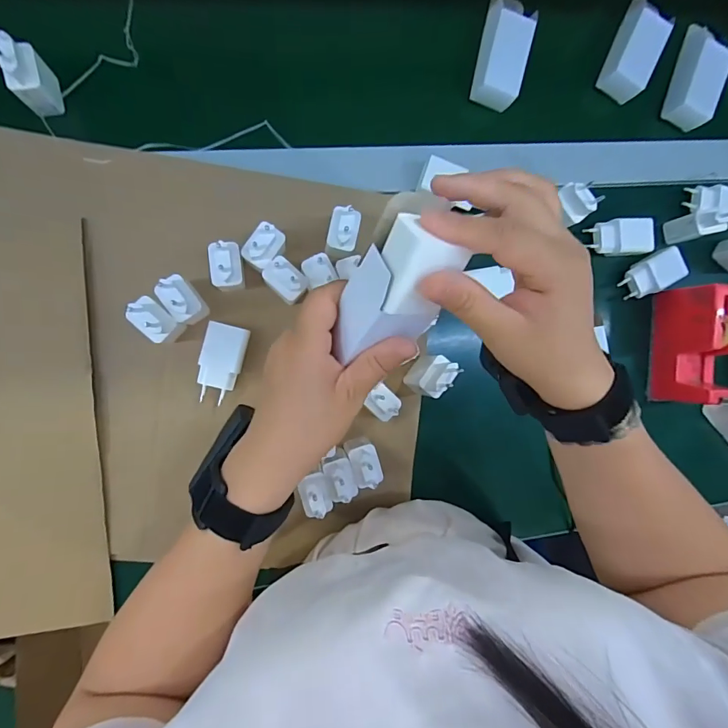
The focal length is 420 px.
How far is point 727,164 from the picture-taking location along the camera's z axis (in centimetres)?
58.4

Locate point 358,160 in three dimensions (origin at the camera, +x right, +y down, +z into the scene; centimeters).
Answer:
(-0.6, -22.4, 46.2)

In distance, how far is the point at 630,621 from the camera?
0.19 meters

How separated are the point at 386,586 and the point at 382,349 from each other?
0.425ft

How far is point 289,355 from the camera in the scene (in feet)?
0.78

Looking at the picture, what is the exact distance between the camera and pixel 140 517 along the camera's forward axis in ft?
1.38

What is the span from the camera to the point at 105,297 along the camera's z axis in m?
0.42

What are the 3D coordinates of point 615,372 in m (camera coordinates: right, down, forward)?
(0.144, 0.004, 0.246)

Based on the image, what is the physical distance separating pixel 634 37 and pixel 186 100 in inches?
25.10

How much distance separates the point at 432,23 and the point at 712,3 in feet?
1.27

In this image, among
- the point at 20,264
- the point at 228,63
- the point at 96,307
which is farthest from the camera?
the point at 228,63

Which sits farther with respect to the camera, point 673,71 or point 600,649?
point 673,71

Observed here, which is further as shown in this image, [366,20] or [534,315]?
[366,20]

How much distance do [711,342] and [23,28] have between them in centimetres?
106.9

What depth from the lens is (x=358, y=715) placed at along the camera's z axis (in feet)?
0.55

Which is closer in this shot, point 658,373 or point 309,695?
point 309,695

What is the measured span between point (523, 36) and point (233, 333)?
1.486 ft

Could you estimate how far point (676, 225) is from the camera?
1.645ft

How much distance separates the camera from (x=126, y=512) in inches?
16.48

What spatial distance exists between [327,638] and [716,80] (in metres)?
0.70

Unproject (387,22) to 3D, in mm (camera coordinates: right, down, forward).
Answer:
(40, -583, 715)

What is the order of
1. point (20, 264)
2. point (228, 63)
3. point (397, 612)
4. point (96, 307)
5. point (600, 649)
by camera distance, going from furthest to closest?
point (228, 63), point (20, 264), point (96, 307), point (397, 612), point (600, 649)

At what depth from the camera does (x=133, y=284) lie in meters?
0.43
